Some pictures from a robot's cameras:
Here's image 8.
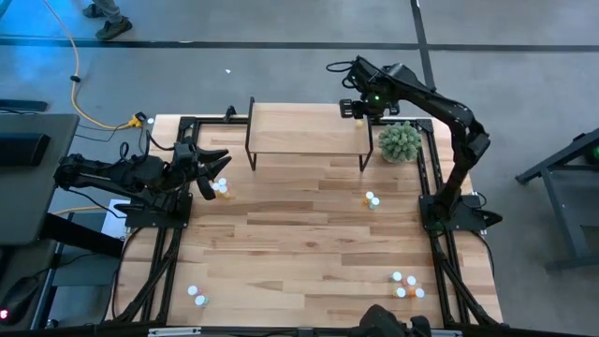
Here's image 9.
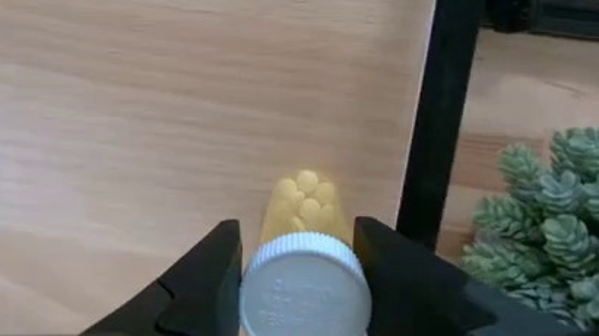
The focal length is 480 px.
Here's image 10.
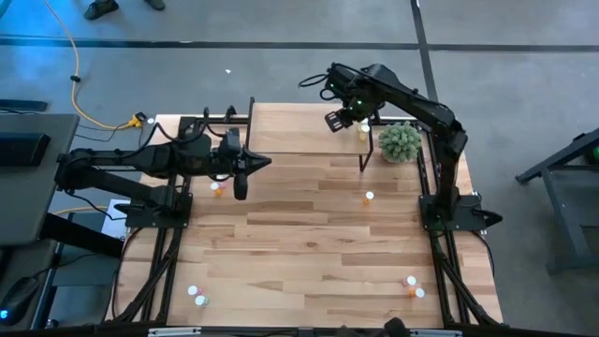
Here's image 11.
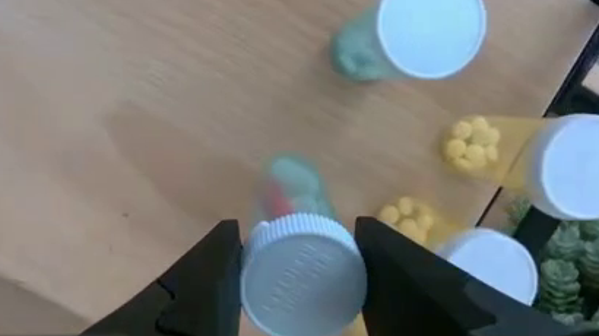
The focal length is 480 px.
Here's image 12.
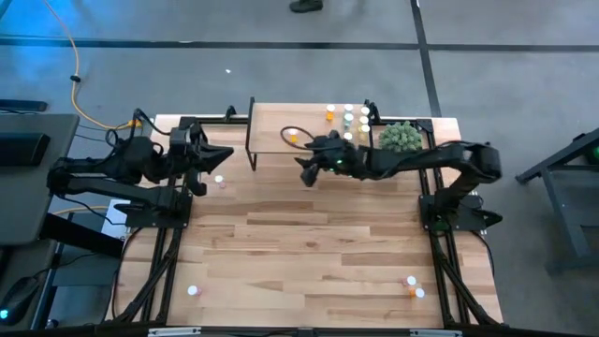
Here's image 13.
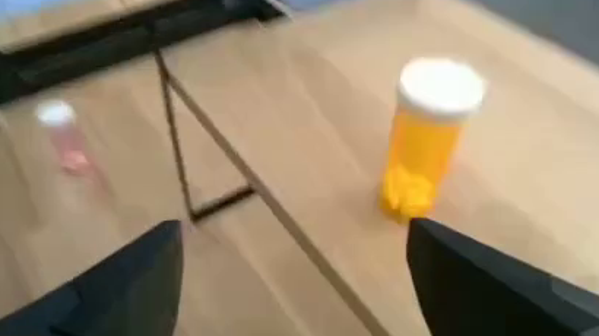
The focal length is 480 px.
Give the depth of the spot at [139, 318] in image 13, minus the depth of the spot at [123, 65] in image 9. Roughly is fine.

-76 millimeters

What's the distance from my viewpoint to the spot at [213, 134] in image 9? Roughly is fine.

approximately 153 millimeters

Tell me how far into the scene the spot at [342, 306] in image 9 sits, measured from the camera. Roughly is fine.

approximately 91 millimeters

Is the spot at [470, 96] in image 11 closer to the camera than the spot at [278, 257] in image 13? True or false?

true

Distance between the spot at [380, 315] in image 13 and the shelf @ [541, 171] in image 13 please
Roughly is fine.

approximately 103 millimeters

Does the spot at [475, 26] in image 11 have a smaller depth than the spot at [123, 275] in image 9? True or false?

true

